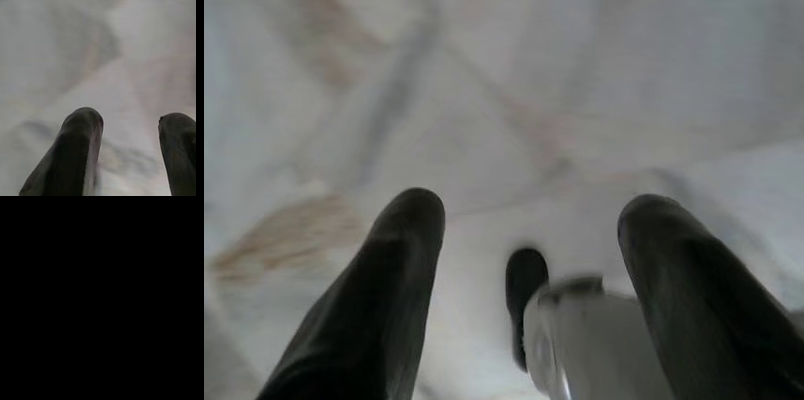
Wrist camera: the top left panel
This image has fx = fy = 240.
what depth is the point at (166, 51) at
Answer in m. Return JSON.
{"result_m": 0.803}

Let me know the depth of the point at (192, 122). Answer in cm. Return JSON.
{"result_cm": 8.3}

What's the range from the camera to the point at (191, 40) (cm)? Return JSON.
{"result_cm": 81.7}

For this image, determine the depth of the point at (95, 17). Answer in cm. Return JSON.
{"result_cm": 81.1}

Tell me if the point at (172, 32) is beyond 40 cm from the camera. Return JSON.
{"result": true}

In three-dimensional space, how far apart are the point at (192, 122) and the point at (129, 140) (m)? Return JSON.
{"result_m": 0.638}

